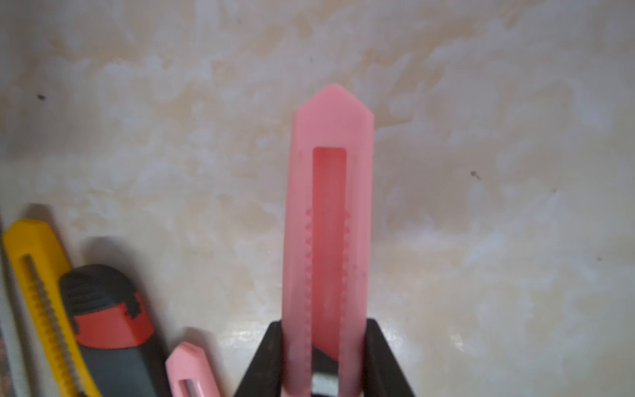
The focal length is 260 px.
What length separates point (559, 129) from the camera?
115mm

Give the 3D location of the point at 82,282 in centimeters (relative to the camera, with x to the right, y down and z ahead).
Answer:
(-12.1, 4.0, 13.7)

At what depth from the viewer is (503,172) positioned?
0.121m

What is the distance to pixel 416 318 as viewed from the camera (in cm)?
13.5

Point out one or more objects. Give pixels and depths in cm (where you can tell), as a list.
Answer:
- yellow knife [41, 291]: 15.3 cm
- pink art knife [328, 210]

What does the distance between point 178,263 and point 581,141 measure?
205 millimetres

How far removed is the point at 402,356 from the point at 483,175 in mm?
95

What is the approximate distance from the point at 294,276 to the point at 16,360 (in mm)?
213

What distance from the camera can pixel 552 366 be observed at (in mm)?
131

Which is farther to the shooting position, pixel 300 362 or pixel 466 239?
pixel 466 239

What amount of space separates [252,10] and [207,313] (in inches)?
5.85

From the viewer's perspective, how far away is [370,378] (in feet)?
0.251

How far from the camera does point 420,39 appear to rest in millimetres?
117

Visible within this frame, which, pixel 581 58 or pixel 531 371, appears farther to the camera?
pixel 531 371

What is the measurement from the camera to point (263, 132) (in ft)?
0.429

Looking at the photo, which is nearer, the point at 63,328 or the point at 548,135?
the point at 548,135

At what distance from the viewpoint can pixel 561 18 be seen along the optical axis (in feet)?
0.358

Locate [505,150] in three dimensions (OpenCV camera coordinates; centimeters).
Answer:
(8.7, -2.1, 11.9)
